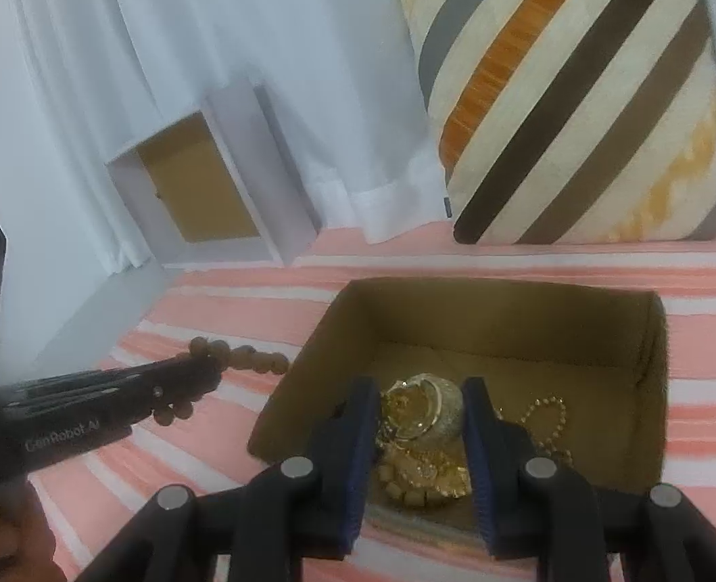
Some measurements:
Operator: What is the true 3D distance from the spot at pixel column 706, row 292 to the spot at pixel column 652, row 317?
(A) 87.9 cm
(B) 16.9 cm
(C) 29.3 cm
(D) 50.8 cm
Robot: (B)
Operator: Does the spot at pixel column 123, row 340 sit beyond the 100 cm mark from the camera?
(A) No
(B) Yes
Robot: (A)
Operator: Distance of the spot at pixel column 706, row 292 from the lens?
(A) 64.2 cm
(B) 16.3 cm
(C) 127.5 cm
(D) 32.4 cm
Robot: (D)
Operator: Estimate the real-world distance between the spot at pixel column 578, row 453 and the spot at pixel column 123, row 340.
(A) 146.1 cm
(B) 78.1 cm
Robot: (B)
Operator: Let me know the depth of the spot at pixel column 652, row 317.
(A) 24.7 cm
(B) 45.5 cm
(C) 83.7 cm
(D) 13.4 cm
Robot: (A)
